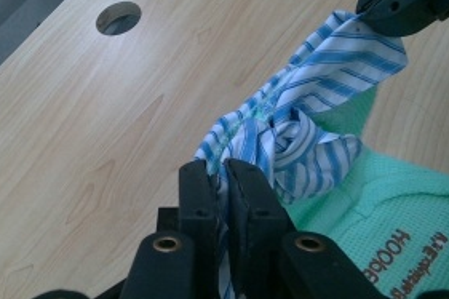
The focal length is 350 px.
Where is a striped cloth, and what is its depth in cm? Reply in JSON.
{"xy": [269, 135], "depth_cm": 10.7}
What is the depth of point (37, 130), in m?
0.304
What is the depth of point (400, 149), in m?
0.233
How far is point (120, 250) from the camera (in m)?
0.241
